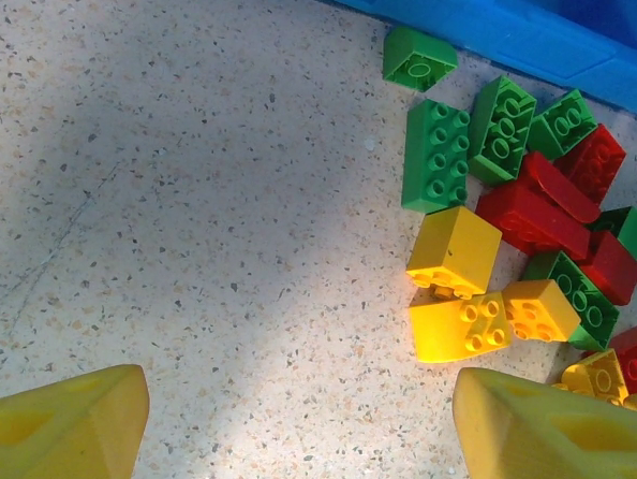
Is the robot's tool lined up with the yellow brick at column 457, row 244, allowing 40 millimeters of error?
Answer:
No
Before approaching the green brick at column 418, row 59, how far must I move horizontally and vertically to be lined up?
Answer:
Right by 69 millimeters / up by 54 millimeters
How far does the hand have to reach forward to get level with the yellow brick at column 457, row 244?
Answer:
Approx. 129 millimeters
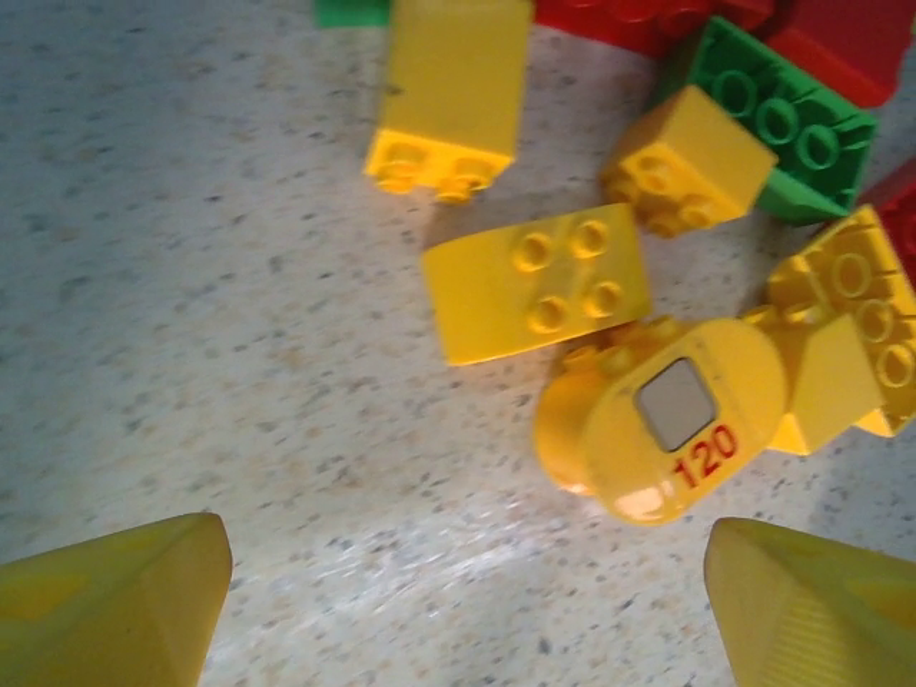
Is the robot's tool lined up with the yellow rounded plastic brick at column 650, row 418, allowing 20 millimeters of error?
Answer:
No
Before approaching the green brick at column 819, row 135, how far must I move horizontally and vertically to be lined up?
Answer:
Right by 103 millimeters / up by 53 millimeters
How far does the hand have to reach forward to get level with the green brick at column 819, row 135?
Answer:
Approx. 107 millimeters
